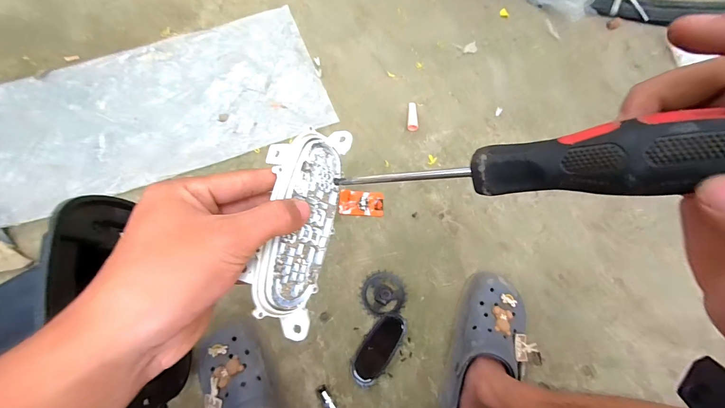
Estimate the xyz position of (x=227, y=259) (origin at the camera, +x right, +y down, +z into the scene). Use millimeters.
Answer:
(-67, 28, 158)

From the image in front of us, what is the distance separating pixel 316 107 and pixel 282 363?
1.714 feet

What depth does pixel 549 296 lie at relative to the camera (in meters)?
0.607

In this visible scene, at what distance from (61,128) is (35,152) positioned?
0.067 m

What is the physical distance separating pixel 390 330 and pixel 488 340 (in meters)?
0.166

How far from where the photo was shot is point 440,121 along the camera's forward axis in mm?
719

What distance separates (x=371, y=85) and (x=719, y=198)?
70.0 centimetres

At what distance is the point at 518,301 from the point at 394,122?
17.25 inches

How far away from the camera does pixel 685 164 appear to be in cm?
11.7

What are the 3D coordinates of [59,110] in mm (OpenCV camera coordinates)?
(-650, -200, 679)

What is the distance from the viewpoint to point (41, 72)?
714 mm

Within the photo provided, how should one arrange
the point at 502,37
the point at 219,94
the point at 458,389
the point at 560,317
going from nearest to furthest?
the point at 458,389
the point at 560,317
the point at 219,94
the point at 502,37

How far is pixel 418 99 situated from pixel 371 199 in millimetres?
270

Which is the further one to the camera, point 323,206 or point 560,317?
point 560,317

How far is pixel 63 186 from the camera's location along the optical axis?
0.628 meters

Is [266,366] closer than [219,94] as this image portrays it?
Yes

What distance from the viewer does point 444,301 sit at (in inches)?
23.60

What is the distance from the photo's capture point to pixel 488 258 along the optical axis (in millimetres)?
624

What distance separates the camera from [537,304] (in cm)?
60.4

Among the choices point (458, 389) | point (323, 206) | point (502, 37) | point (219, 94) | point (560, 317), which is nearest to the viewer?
point (323, 206)

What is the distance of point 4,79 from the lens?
2.309 ft

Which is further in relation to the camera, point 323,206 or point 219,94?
point 219,94

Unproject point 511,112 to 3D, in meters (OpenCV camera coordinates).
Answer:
(0.343, -0.211, 0.732)
